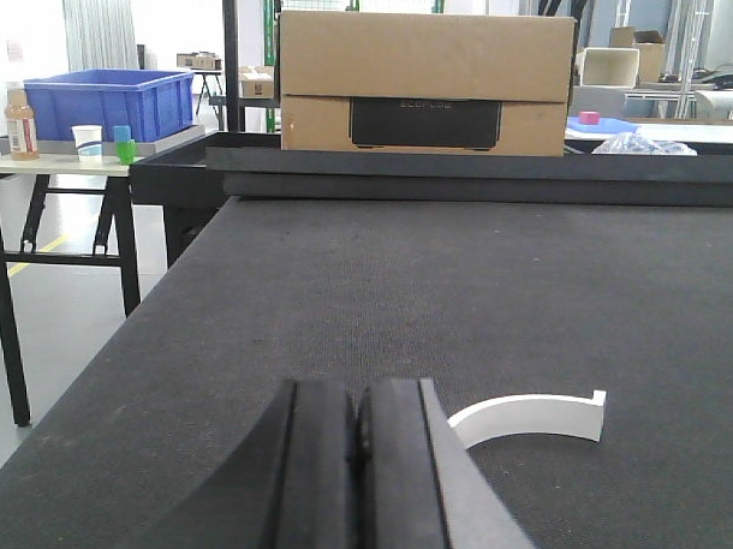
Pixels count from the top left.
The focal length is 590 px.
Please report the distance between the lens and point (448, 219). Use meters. The depth is 0.854 meters.
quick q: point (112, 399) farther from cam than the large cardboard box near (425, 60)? No.
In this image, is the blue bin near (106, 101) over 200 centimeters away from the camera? No.
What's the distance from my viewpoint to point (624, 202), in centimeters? It's about 95.5 centimeters away.
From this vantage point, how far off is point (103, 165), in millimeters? Point (103, 165) sits about 1283 millimeters away.
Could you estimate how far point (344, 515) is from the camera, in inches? Roughly 3.1 inches from the viewpoint.
